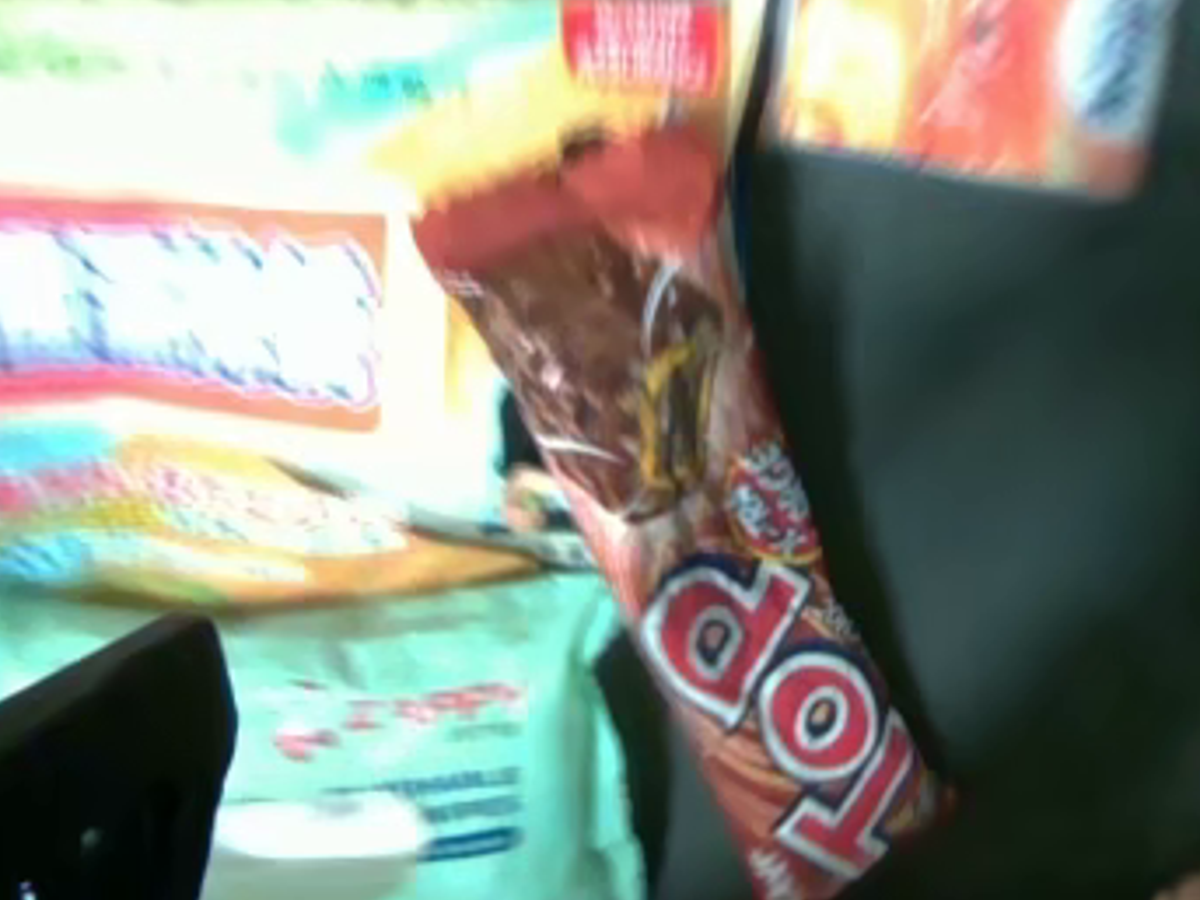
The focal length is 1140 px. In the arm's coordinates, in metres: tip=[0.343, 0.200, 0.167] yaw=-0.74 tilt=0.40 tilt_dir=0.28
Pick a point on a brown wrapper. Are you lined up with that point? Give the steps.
Brown wrapper: pixel (680, 523)
Where the gripper would land: (626, 412)
Offset right in the picture ≈ 0.010 m
Offset up in the picture ≈ -0.022 m
Picture right, in the arm's axes = (cos(yaw), sin(yaw)) = (cos(-0.74), sin(-0.74)) = (0.738, -0.674)
Picture up, in the arm's axes = (-sin(yaw), cos(yaw)) = (0.674, 0.738)
Move = offset right × picture right + offset up × picture up = 0.010 × (0.738, -0.674) + (-0.022) × (0.674, 0.738) = (-0.007, -0.023) m
Goal = tip + move = (0.343, 0.200) + (-0.007, -0.023) = (0.336, 0.177) m
Distance to move = √((-0.007)² + (-0.023)²) = 0.024 m
Lined up (within 0.02 m)? 0.024 ≥ 0.02, so no
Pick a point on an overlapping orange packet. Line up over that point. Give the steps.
Overlapping orange packet: pixel (981, 1)
Where the gripper would land: (626, 412)
Offset right in the picture ≈ 0.077 m
Offset up in the picture ≈ 0.076 m
Picture right, in the arm's axes = (cos(yaw), sin(yaw)) = (cos(-0.74), sin(-0.74)) = (0.738, -0.674)
Picture up, in the arm's axes = (-sin(yaw), cos(yaw)) = (0.674, 0.738)
Move = offset right × picture right + offset up × picture up = 0.077 × (0.738, -0.674) + 0.076 × (0.674, 0.738) = (0.108, 0.004) m
Goal = tip + move = (0.343, 0.200) + (0.108, 0.004) = (0.451, 0.204) m
Distance to move = √(0.108² + 0.004²) = 0.108 m
Lined up before moving (within 0.02 m)? 0.108 ≥ 0.02, so no
